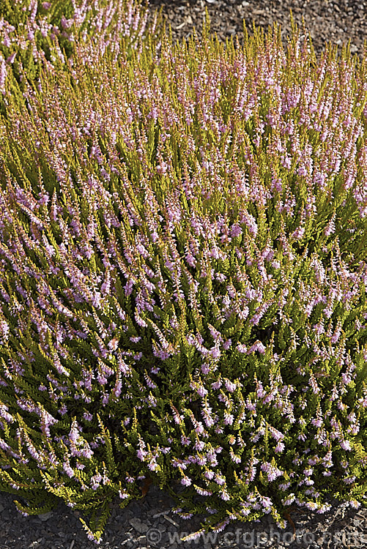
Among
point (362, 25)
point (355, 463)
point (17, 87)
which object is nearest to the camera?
point (355, 463)

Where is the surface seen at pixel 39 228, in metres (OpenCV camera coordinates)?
(-0.74, -0.24, 2.90)

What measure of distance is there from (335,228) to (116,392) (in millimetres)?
1366

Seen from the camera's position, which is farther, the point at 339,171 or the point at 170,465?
the point at 339,171

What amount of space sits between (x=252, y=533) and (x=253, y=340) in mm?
882

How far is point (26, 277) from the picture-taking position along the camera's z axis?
275cm

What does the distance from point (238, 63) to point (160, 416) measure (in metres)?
2.27

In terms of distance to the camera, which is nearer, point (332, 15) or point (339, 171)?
point (339, 171)

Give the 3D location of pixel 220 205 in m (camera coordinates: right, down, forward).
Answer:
(0.19, -0.36, 2.89)

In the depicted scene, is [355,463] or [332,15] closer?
[355,463]

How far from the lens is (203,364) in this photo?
2.48 meters

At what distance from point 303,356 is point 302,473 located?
20.7 inches

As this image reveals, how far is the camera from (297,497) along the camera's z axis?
8.36 feet

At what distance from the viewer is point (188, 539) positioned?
248 cm

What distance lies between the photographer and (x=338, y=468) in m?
2.54

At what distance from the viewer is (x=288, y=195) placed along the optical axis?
290cm

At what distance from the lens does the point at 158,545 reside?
2.55 meters

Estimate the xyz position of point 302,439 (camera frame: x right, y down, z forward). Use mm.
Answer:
(523, 723, 2465)

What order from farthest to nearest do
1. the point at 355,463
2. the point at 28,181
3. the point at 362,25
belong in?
the point at 362,25 → the point at 28,181 → the point at 355,463

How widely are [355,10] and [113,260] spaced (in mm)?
4553

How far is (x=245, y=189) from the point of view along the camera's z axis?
2.82 metres

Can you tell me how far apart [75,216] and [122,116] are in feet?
2.83

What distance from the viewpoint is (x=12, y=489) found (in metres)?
2.59
